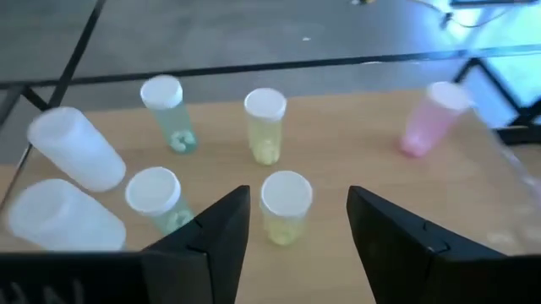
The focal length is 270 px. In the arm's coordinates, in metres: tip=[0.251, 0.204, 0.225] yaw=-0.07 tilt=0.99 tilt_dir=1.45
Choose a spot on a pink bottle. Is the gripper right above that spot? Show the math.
Pink bottle: at (445, 102)
Spot straight below the gripper: (278, 262)
Gap right in the picture: about 0.108 m
Gap up in the picture: about 0.087 m
Picture right, in the arm's axes = (cos(yaw), sin(yaw)) = (cos(-0.07), sin(-0.07)) = (0.998, -0.070)
Picture up, in the arm's axes = (-sin(yaw), cos(yaw)) = (0.070, 0.998)
Move = gap right * picture right + gap up * picture up = 0.108 * (0.998, -0.070) + 0.087 * (0.070, 0.998) = (0.114, 0.079) m
Target = tip + move = (0.251, 0.204) + (0.114, 0.079) = (0.365, 0.283) m
Distance to move = sqrt(0.114^2 + 0.079^2) = 0.139 m
Lined up (within 0.02 m)? 0.139 >= 0.02, so no
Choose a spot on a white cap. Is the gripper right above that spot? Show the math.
White cap: at (161, 92)
Spot straight below the gripper: (278, 262)
Gap right in the picture: about -0.083 m
Gap up in the picture: about 0.092 m
Picture right, in the arm's axes = (cos(yaw), sin(yaw)) = (cos(-0.07), sin(-0.07)) = (0.998, -0.070)
Picture up, in the arm's axes = (-sin(yaw), cos(yaw)) = (0.070, 0.998)
Move = gap right * picture right + gap up * picture up = -0.083 * (0.998, -0.070) + 0.092 * (0.070, 0.998) = (-0.076, 0.098) m
Target = tip + move = (0.251, 0.204) + (-0.076, 0.098) = (0.175, 0.302) m
Distance to move = sqrt((-0.076)^2 + 0.098^2) = 0.124 m
Lined up (within 0.02 m)? 0.124 >= 0.02, so no
